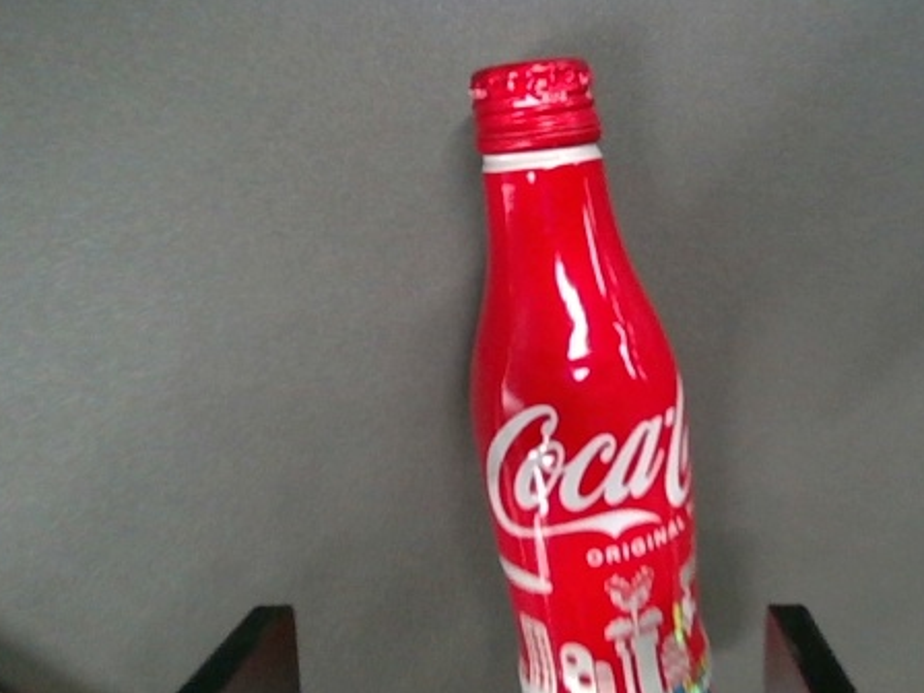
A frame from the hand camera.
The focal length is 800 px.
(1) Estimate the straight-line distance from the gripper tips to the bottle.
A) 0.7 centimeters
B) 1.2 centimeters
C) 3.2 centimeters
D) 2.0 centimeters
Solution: C) 3.2 centimeters
